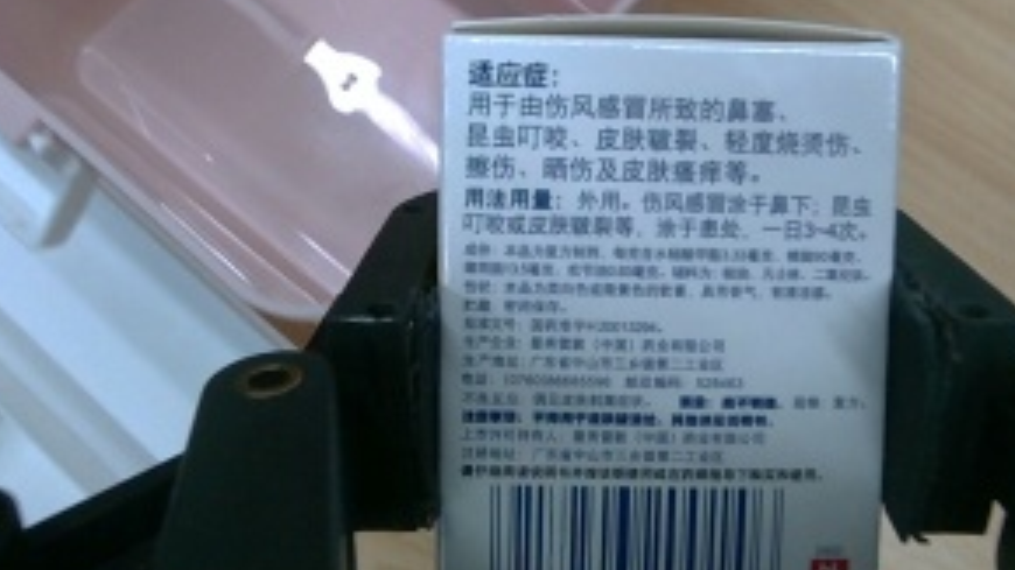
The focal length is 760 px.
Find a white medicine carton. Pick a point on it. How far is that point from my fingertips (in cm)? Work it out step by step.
Where the fingertips would meet: pixel (632, 239), depth ≈ 11.2 cm
White medicine carton: pixel (670, 169), depth ≈ 7.8 cm
Ahead = object depth - fingertip depth = 7.8 - 11.2 = -3.4 cm
Right of the fingertips ≈ 0.1 cm
Down from the fingertips ≈ -0.9 cm
Straight-line distance = √(ahead² + right² + down²) = √((-3.4)² + 0.1² + (-0.9)²) = 3.5 cm
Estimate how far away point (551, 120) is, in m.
0.079
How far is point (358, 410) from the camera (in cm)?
7.2
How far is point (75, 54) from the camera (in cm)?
31.5
